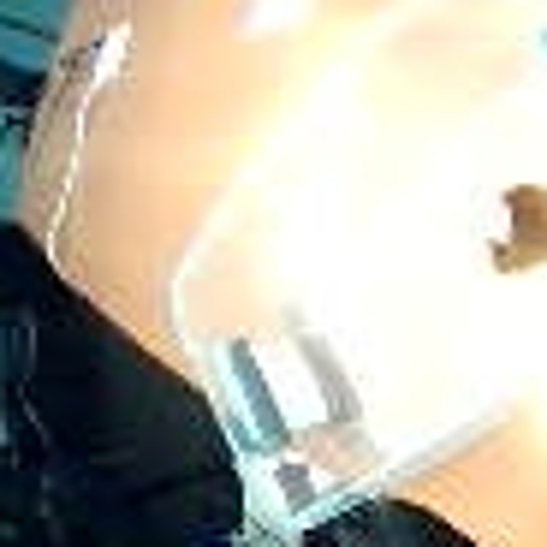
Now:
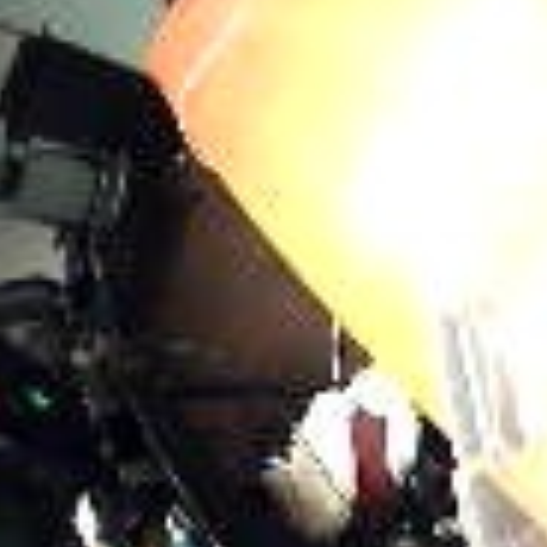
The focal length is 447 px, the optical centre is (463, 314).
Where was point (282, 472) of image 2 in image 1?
[240, 544]
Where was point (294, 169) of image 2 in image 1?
[144, 281]
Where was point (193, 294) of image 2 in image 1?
[127, 416]
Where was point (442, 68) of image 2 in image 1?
[218, 168]
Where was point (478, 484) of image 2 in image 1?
[255, 463]
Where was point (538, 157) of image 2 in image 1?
[235, 234]
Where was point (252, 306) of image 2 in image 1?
[181, 408]
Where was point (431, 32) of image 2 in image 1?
[205, 140]
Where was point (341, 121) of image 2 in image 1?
[165, 232]
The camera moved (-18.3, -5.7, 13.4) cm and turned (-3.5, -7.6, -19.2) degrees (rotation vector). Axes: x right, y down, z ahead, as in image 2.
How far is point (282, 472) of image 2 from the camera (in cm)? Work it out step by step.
In image 1: (240, 544)
Lens distortion: too large to triangulate
Depth: about 119.6 cm
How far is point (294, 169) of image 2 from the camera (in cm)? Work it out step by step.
In image 1: (144, 281)
Lens distortion: too large to triangulate
Depth: about 71.1 cm
